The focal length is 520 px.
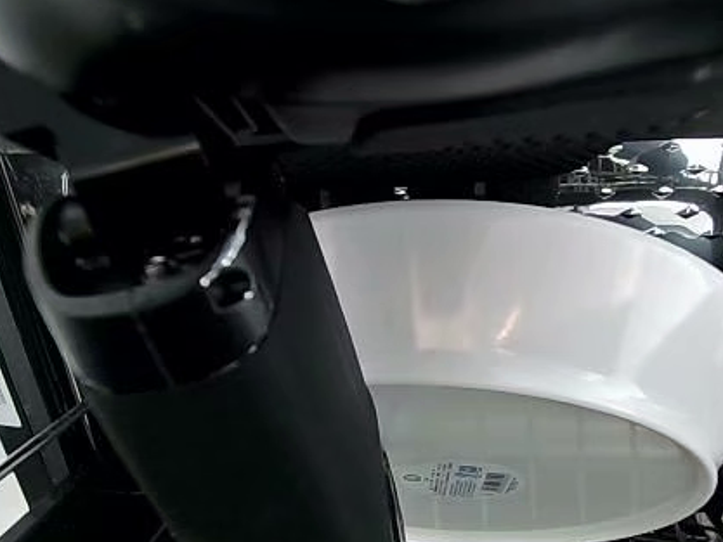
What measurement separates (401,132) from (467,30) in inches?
0.54

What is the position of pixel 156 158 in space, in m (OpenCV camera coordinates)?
(-0.020, -0.011, 0.054)

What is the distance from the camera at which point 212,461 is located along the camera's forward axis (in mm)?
61

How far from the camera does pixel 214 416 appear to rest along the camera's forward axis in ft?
0.190

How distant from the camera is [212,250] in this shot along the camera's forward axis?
55mm

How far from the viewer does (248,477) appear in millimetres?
63

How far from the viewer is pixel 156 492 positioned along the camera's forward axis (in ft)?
0.211

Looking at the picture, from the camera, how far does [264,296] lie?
56mm

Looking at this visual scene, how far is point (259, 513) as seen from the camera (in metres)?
0.066

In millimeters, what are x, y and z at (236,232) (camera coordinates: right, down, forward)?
(-13, -4, 55)

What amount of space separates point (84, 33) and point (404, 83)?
27 millimetres

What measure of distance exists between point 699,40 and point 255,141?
1.59 inches

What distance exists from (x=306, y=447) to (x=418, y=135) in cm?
3.9

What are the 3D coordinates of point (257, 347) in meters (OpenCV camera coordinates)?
(-0.011, 0.008, 0.056)

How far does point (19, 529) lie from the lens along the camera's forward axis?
20.9 cm

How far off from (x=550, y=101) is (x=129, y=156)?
4.1 centimetres

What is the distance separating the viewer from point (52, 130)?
0.182 feet

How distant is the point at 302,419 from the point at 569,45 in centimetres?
4.7
